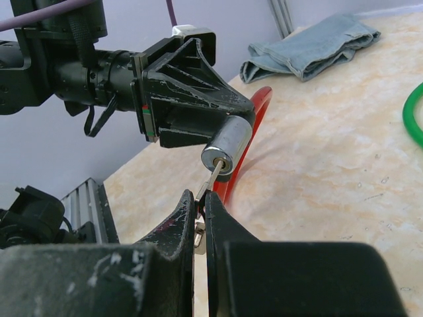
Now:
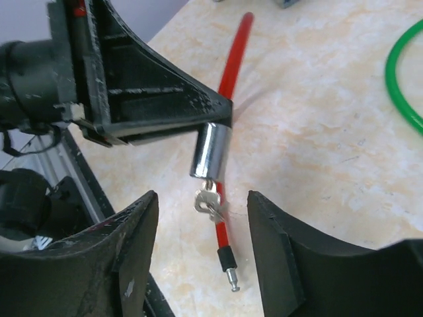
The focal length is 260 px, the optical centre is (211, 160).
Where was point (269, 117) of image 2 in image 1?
[287, 164]
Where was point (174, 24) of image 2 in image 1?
hidden
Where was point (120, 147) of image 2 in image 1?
[143, 196]
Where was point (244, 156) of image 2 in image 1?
[259, 199]
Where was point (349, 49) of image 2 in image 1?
[366, 104]
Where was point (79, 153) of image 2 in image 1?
[106, 204]
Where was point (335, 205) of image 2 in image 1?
hidden
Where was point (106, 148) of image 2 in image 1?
[130, 198]
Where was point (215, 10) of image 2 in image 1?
[244, 89]
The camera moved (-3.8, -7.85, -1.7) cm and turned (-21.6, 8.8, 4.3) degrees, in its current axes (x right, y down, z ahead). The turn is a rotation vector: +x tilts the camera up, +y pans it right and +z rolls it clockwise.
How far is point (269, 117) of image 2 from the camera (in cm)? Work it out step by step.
In image 1: (287, 164)
Lens distortion: small
Without the rotation = (287, 164) rotated by (21.6, -8.8, -4.3) degrees = (245, 59)
Parallax in y = 59 - 117 = -58 px
Pixels from centre = 59 - 160 = -101 px
Depth = (focal length · move down - pixels from centre · move ahead) / parallax = (260 · (-7.85) - (-101) · (-1.7)) / (-58) = (-2041 - 171.7) / (-58) = -2212.7 / (-58) = 38.1 cm
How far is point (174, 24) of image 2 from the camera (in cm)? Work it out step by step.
In image 1: hidden, so can't triangulate
Estimated depth ≈ 58.4 cm
